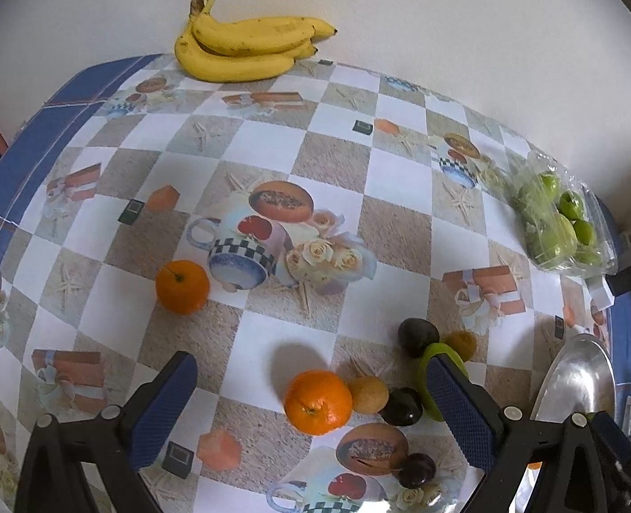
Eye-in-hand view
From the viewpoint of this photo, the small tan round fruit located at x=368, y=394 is 15.1 cm away.
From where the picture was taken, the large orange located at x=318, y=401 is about 13.4 cm away.
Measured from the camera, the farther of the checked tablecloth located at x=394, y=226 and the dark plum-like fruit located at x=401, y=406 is the checked tablecloth.
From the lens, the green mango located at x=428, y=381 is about 10.6 cm away.
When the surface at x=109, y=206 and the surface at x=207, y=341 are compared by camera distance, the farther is the surface at x=109, y=206.
